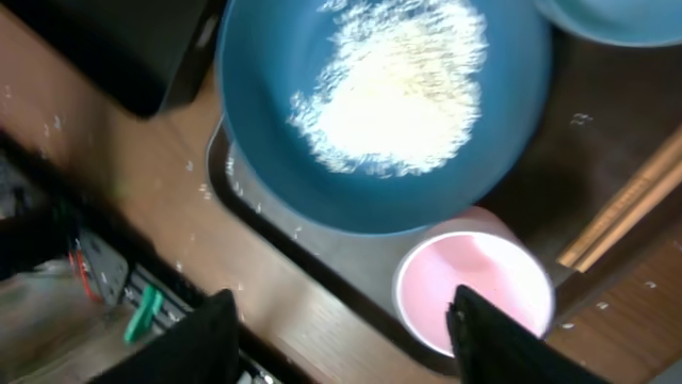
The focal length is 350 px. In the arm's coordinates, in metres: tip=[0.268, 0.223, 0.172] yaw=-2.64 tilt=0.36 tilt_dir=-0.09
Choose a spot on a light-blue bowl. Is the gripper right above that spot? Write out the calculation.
Light-blue bowl: at (629, 22)
Going straight down, the gripper lands at: (410, 186)
Error right in the picture ≈ 0.120 m
Error up in the picture ≈ 0.105 m
Picture right, in the arm's axes = (cos(yaw), sin(yaw)) = (cos(-2.64), sin(-2.64)) = (-0.877, -0.481)
Picture up, in the arm's axes = (-sin(yaw), cos(yaw)) = (0.481, -0.877)
Move = error right · picture right + error up · picture up = 0.120 · (-0.877, -0.481) + 0.105 · (0.481, -0.877) = (-0.055, -0.150) m
Target = tip + move = (0.268, 0.223) + (-0.055, -0.150) = (0.213, 0.073) m
Length of the move = √((-0.055)² + (-0.150)²) = 0.160 m
Lined up (within 0.02 m)? 0.160 ≥ 0.02, so no
